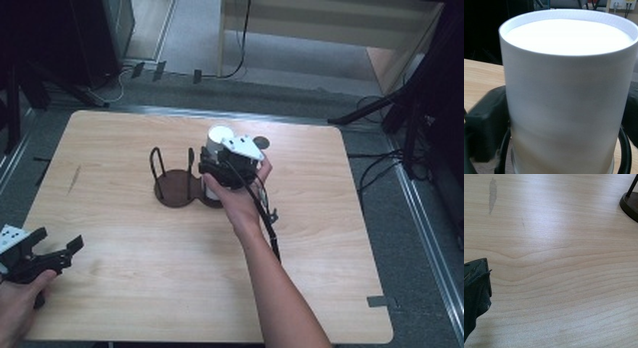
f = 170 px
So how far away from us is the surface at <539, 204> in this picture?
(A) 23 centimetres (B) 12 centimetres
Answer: (A)
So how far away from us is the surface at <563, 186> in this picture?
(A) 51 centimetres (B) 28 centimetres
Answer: (B)
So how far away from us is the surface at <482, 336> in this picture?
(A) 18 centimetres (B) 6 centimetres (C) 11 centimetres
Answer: (C)
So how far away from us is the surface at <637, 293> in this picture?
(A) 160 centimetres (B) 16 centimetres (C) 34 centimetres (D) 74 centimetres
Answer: (B)
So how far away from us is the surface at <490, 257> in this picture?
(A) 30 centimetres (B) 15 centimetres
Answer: (B)
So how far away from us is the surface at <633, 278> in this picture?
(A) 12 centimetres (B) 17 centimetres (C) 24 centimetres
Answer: (B)
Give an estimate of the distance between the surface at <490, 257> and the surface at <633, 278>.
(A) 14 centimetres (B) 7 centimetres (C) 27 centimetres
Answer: (A)
